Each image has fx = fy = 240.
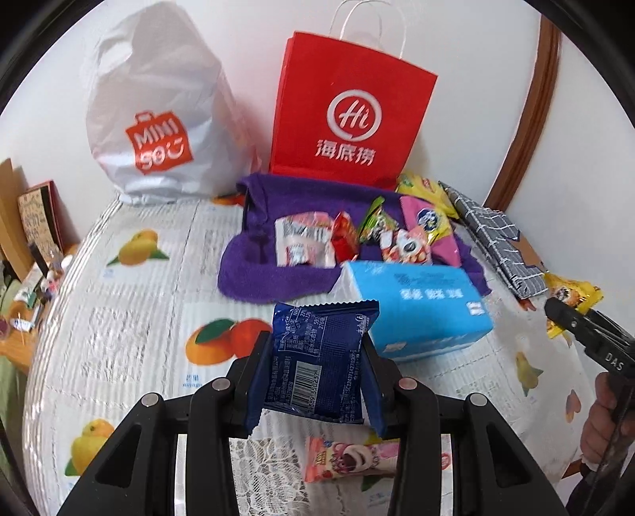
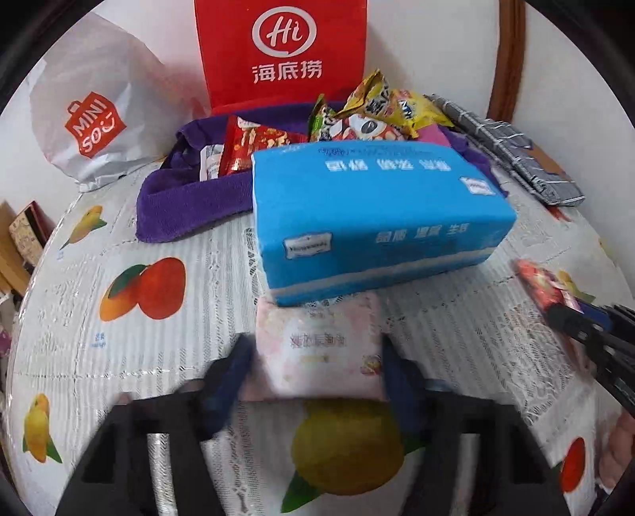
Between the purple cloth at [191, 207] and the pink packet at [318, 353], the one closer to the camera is the pink packet.
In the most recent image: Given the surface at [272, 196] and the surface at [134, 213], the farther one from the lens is the surface at [134, 213].
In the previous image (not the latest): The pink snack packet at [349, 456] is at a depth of 0.130m.
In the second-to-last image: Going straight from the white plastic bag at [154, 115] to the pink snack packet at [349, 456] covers 0.397m.
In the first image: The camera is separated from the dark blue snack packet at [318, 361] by 0.100m.
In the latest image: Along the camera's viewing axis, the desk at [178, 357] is 0.117m out.
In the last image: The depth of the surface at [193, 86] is 0.277m.
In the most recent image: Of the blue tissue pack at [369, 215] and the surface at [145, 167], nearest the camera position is the blue tissue pack at [369, 215].
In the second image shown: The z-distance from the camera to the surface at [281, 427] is 0.097m.
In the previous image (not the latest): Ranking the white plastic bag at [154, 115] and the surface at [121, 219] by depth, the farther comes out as the surface at [121, 219].
